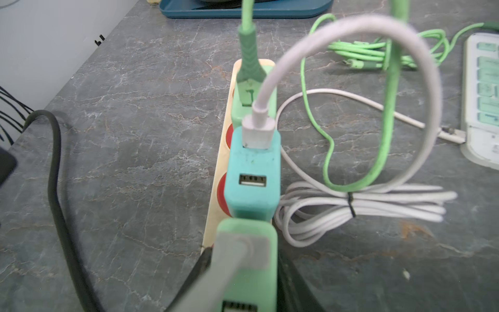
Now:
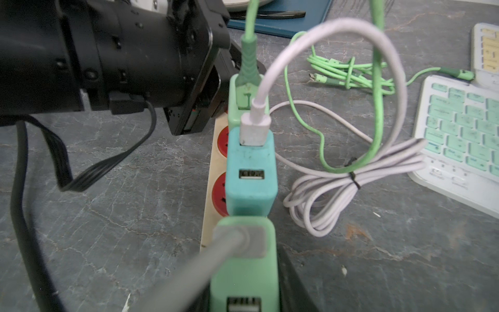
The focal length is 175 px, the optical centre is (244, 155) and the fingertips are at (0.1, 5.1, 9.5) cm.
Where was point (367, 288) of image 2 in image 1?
[436, 291]
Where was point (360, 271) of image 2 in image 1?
[425, 272]
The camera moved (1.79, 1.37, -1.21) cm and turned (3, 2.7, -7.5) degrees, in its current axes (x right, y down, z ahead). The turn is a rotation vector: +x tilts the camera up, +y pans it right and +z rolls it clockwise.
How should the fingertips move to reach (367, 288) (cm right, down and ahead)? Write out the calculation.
Same point in image 1: (436, 291)
Lens distortion: small
With the camera's turn undone = (436, 291) rotated by (-3, -2.7, 7.5) degrees = (407, 323)
Disparity in x = 407 - 367 = 40 px
Pixels from centre = 407 - 244 = 163 px
Depth = (focal length * move right - pixels from centre * move ahead) / disparity = (175 * 1.79 - 163 * (-1.21)) / 40 = (313.25 - (-197.23)) / 40 = 510.48 / 40 = 12.8 cm
Right of the camera ~ 9.0 cm
Down from the camera ~ 9.1 cm
From the fingertips = (right, down, depth) - fingertips = (9.0, 9.1, 12.8) - (0.1, 5.1, 9.5) = (8.9, 4.0, 3.3) cm
If I closed now, would that point be between the fingertips? no
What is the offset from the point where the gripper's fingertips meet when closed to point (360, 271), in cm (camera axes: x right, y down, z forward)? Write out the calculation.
Same point in image 1: (425, 272)
Lens distortion: small
With the camera's turn undone = (425, 272) rotated by (-3, -2.7, 7.5) degrees = (398, 302)
Disparity in x = 398 - 360 = 38 px
Pixels from centre = 398 - 244 = 154 px
Depth = (focal length * move right - pixels from centre * move ahead) / disparity = (175 * 1.79 - 154 * (-1.21)) / 38 = (313.25 - (-186.34)) / 38 = 499.59 / 38 = 13.1 cm
Right of the camera ~ 8.7 cm
Down from the camera ~ 8.1 cm
From the fingertips = (right, down, depth) - fingertips = (8.7, 8.1, 13.1) - (0.1, 5.1, 9.5) = (8.6, 3.0, 3.6) cm
If I closed now, would that point be between the fingertips? no
